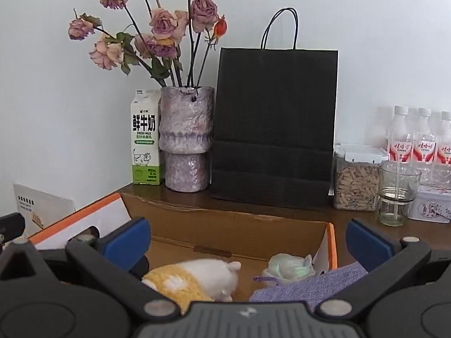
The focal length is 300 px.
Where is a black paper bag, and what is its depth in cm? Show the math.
Position in the image: (276, 98)
Edges: (216, 103), (335, 110)
Span in the image = sqrt((335 - 216)**2 + (110 - 103)**2) = 119 px
Physical span ~ 24.7 cm
Distance from the camera = focal length * physical span / span in the image = 300 * 24.7 / 119 = 62.3 cm
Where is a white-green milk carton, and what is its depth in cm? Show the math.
Position in the image: (144, 109)
Edges: (145, 89), (147, 183)
Span in the image = sqrt((147 - 145)**2 + (183 - 89)**2) = 94 px
Physical span ~ 23.3 cm
Distance from the camera = focal length * physical span / span in the image = 300 * 23.3 / 94 = 74.4 cm
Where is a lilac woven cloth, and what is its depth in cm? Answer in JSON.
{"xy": [314, 290], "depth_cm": 24.3}
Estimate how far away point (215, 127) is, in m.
0.64
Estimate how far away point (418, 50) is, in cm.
60.5
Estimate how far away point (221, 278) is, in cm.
30.6
